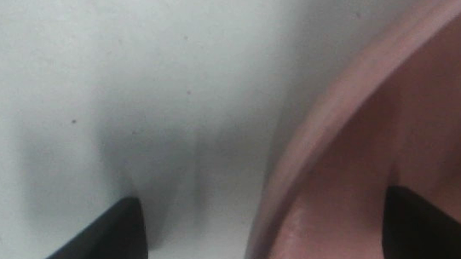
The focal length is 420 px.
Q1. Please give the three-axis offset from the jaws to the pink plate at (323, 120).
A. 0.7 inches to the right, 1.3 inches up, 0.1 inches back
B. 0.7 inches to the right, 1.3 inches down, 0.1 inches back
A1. A. 0.7 inches to the right, 1.3 inches up, 0.1 inches back

